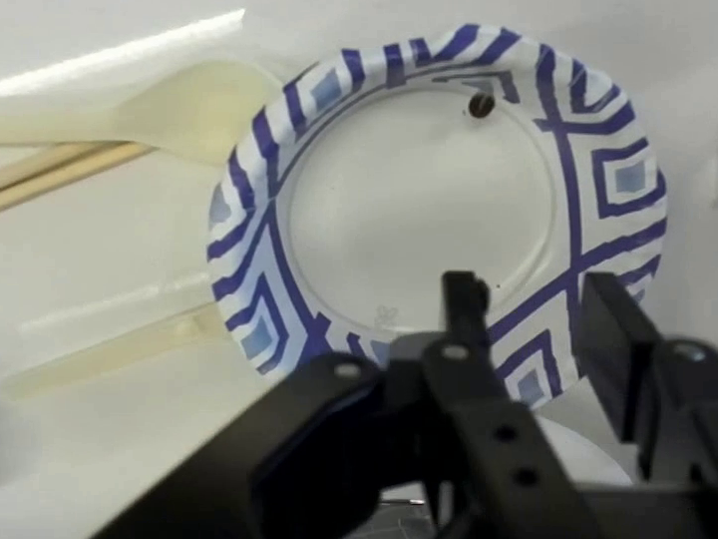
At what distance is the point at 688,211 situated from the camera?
276mm

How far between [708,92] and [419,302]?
13.0 centimetres

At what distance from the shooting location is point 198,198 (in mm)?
260

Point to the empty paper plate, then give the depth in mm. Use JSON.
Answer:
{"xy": [400, 203], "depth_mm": 264}

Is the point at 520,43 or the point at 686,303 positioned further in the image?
the point at 686,303

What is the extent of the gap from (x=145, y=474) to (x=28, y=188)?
136 mm

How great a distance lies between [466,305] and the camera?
0.146m

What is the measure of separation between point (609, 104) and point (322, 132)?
0.092 meters

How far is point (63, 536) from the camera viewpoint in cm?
33.6

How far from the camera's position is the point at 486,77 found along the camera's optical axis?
0.223 m

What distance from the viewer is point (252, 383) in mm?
302

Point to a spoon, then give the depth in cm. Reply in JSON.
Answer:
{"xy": [191, 113], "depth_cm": 23.5}

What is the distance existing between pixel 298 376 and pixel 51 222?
0.176 m

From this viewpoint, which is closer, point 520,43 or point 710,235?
point 520,43

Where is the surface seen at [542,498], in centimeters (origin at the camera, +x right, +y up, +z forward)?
(2.1, -2.6, 8.4)

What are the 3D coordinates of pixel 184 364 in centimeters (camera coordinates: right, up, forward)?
(-6.9, -3.8, 29.5)

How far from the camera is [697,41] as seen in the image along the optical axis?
0.796 feet

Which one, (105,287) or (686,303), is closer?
(105,287)

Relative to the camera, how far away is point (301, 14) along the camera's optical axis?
0.231m
